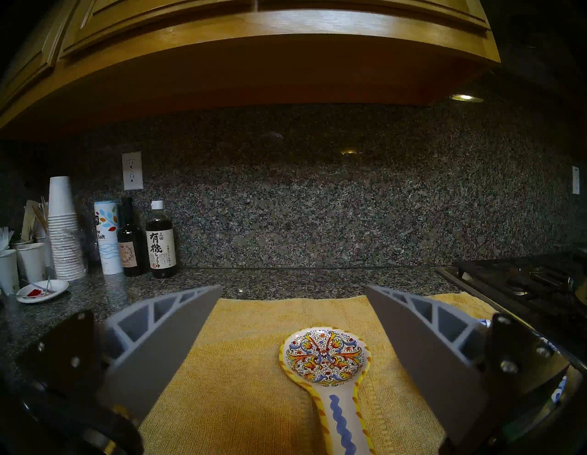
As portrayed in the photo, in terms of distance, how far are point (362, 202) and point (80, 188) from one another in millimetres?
899

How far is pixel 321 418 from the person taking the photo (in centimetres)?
17.0

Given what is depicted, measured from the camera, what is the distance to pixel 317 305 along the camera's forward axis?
0.42 meters

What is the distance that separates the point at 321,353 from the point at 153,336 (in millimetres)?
257

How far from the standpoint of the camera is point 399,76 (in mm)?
412

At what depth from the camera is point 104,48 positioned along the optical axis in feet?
0.97

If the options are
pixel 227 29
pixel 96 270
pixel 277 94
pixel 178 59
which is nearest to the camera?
pixel 227 29

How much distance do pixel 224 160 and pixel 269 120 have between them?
163 millimetres

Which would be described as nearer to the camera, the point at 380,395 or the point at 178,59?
the point at 380,395

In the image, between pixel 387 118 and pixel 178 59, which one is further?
pixel 387 118

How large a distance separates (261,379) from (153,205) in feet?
1.68

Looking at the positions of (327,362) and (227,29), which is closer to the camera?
(327,362)

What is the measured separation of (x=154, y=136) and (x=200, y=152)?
0.506ft

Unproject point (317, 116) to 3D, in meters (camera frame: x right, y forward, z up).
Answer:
(0.066, 0.576, 0.297)

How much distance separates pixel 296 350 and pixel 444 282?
0.43 m

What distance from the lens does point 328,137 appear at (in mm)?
584

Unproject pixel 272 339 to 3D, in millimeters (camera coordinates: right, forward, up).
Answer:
(-29, 317, -163)

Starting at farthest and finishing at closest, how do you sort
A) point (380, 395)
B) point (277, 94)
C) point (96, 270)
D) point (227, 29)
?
point (96, 270) > point (277, 94) > point (227, 29) > point (380, 395)

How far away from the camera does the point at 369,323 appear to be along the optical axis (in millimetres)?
349

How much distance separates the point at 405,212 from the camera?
0.61 metres

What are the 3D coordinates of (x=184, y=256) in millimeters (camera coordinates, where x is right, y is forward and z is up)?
(-324, 646, -85)

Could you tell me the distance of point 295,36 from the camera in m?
0.30

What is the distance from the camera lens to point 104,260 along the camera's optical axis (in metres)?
0.57
